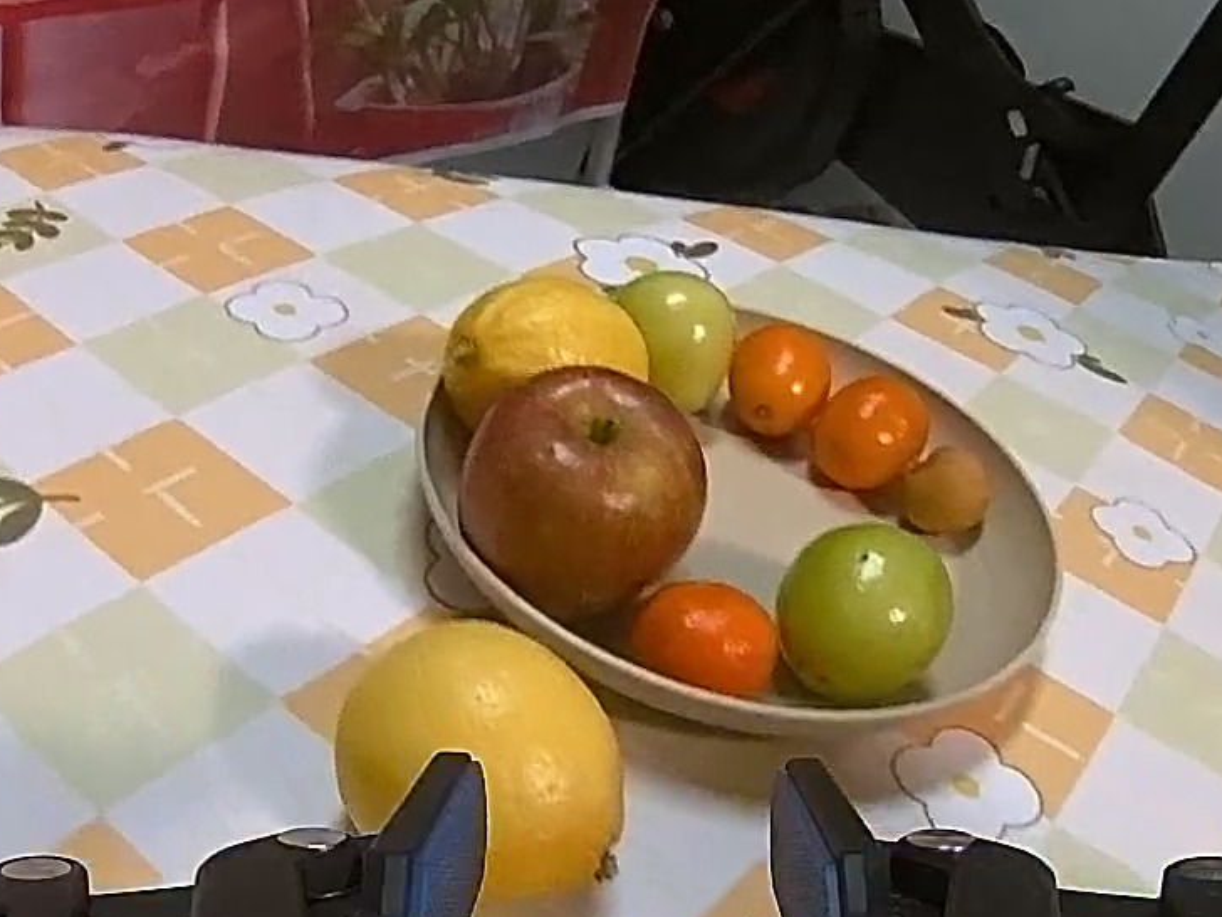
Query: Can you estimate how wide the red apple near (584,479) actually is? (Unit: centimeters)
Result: 6.3 cm.
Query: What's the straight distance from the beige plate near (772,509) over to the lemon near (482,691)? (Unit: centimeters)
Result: 17.3 cm.
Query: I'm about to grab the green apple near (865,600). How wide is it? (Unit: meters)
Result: 0.046 m.
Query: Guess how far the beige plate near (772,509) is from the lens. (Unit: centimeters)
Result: 39.8 cm.
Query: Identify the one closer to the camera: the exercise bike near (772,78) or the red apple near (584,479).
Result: The red apple.
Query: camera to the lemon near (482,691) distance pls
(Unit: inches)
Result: 9.7 in.
